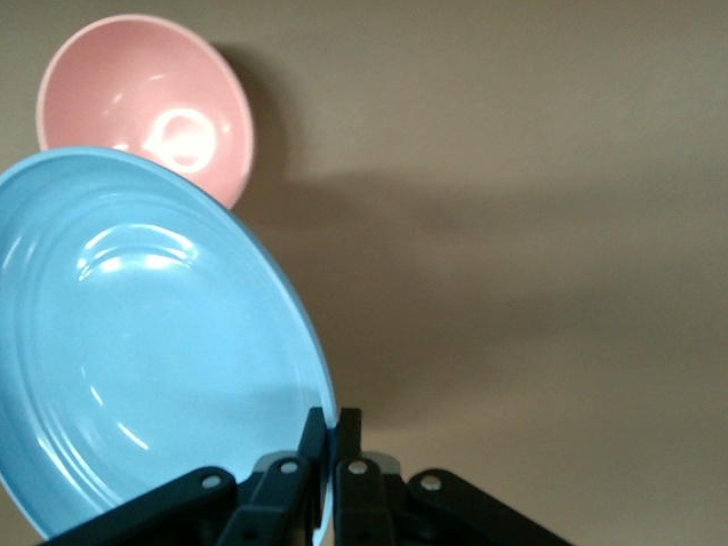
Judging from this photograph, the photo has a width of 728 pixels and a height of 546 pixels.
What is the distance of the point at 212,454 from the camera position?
0.180 m

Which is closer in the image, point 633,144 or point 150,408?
point 150,408

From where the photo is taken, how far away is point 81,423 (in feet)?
0.621

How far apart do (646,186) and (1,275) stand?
0.374 meters

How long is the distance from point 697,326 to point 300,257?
30.7 centimetres

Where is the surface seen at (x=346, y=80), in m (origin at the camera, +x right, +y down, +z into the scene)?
(-0.012, -0.134, 0.307)

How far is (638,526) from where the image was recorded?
37.7 cm

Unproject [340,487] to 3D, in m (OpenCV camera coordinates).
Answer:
(-0.006, 0.053, 0.109)

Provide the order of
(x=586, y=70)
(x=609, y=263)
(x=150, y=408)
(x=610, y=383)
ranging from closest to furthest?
(x=150, y=408) < (x=586, y=70) < (x=609, y=263) < (x=610, y=383)

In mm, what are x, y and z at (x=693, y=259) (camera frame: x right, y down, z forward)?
(241, -10, 319)

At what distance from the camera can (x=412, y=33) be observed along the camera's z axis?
0.977 feet

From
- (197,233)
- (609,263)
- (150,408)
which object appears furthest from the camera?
(609,263)

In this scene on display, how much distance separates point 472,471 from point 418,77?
316mm

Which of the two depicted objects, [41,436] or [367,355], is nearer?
[41,436]

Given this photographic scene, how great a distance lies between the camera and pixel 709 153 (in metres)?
0.302

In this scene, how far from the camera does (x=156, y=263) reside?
166 millimetres

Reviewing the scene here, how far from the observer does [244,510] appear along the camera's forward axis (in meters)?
0.094

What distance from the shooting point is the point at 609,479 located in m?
0.367

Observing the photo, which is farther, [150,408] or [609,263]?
[609,263]

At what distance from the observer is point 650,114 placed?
29.9 centimetres

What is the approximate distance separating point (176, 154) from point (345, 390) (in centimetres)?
22.1

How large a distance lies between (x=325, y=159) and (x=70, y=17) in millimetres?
203

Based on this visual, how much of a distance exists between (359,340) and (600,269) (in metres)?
0.189
